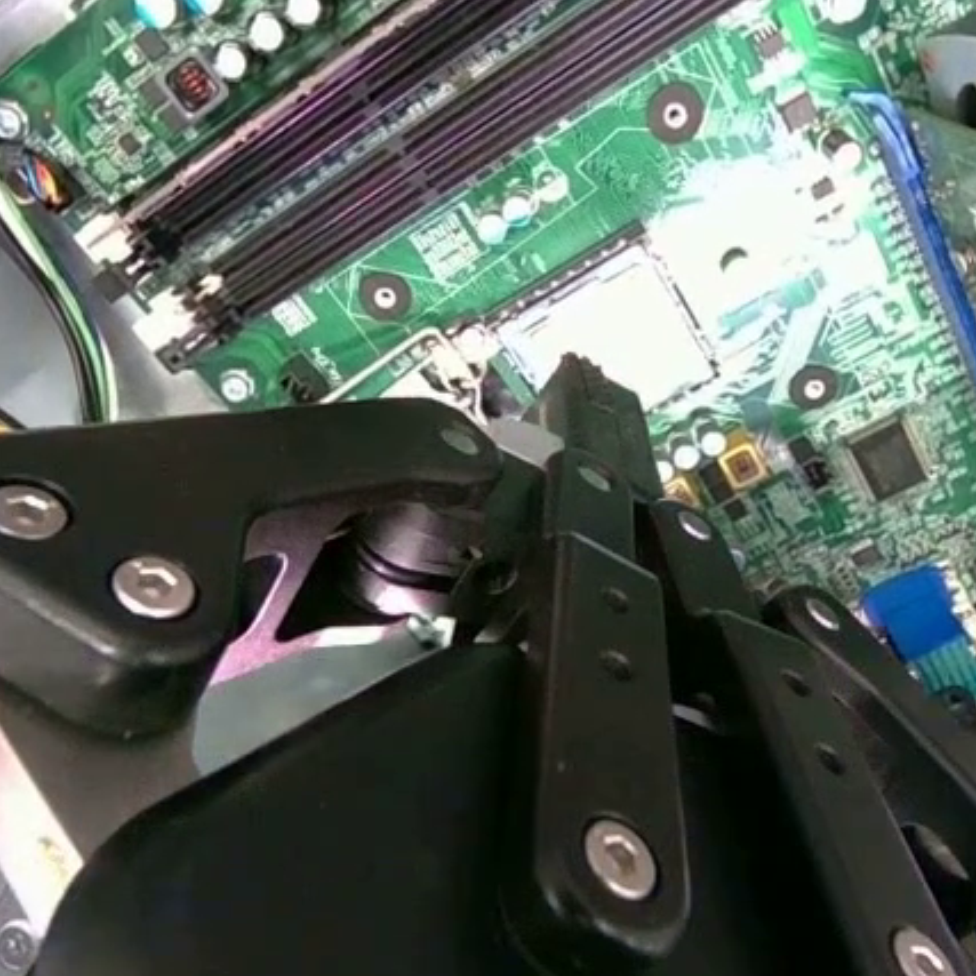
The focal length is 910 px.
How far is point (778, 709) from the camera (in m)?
0.090
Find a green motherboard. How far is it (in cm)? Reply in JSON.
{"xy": [700, 234], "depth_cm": 20.2}
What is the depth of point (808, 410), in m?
0.225
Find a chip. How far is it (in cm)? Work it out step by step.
Pixel: (883, 456)
Opposite edges: (860, 474), (913, 448)
Span in the image = √((913 - 860)² + (474 - 448)²) = 59 px
Physical span ≈ 1.5 cm
Distance = focal length × physical span / span in the image = 910 × 1.5 / 59 = 23.1 cm
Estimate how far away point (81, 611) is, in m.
0.068
